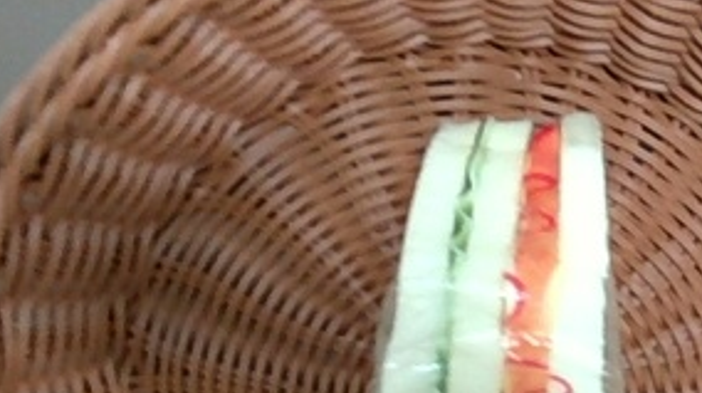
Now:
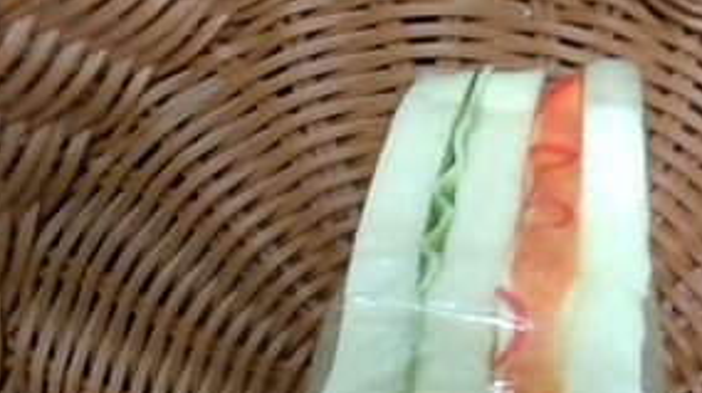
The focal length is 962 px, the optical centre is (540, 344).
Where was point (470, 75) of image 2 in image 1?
[478, 124]
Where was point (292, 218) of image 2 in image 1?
[346, 230]
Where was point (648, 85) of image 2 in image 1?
[608, 128]
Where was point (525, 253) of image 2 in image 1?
[522, 249]
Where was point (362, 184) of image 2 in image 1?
[400, 203]
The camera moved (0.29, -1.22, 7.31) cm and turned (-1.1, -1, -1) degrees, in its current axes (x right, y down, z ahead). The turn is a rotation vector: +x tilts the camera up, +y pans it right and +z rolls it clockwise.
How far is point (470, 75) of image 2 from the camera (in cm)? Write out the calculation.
Same point in image 1: (478, 124)
Lens distortion: small
Without the rotation = (478, 124) rotated by (1.1, 1, 1) degrees = (499, 104)
Shift in x = 499 - 470 = 29 px
Pixels from centre = 499 - 540 = -41 px
Depth = (focal length * move right - pixels from centre * move ahead) / shift = (962 * 0.29 - (-41) * 7.31) / 29 = (278.98 - (-299.71)) / 29 = 578.69 / 29 = 20.0 cm
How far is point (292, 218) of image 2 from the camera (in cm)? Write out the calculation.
Same point in image 1: (346, 230)
Lens distortion: small
Without the rotation = (346, 230) rotated by (1.1, 1, 1) degrees = (365, 208)
Shift in x = 365 - 292 = 73 px
Pixels from centre = 365 - 540 = -175 px
Depth = (focal length * move right - pixels from centre * move ahead) / shift = (962 * 0.29 - (-175) * 7.31) / 73 = (278.98 - (-1279.25)) / 73 = 1558.23 / 73 = 21.3 cm
